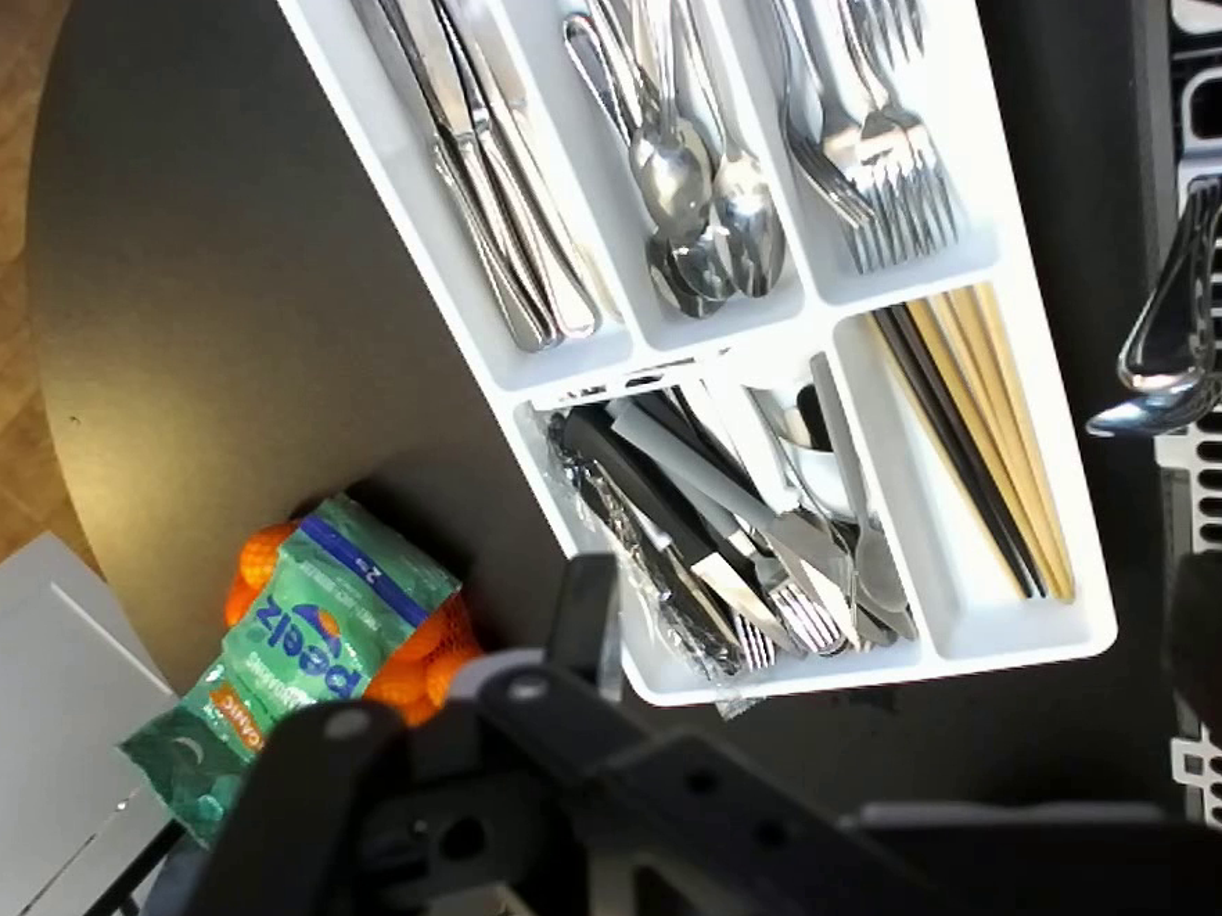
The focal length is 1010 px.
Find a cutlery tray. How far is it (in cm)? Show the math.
Position in the image: (653, 348)
Endpoints: (475, 376), (1028, 248)
Span in pixels = √((1028 - 475)² + (376 - 248)²) = 568 px
True span ≈ 28.7 cm
Distance = focal length · true span / span in pixels = 1010 · 28.7 / 568 = 51.0 cm
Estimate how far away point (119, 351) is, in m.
0.66
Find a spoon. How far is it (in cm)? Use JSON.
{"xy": [744, 209], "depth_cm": 48.1}
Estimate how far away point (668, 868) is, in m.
0.09
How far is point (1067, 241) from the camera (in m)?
0.47
